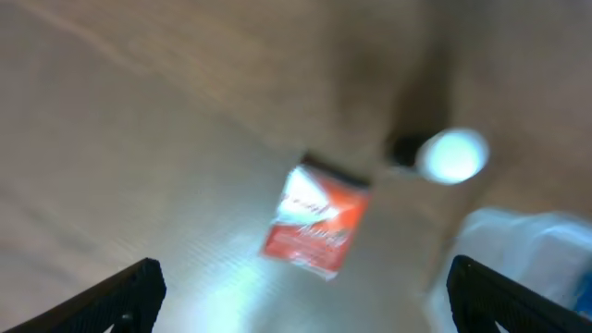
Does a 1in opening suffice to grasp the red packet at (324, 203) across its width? no
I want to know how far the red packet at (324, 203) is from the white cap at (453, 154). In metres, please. 0.115m
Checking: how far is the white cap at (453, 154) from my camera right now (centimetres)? 17.1cm
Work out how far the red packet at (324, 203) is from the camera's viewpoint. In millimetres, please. 256mm
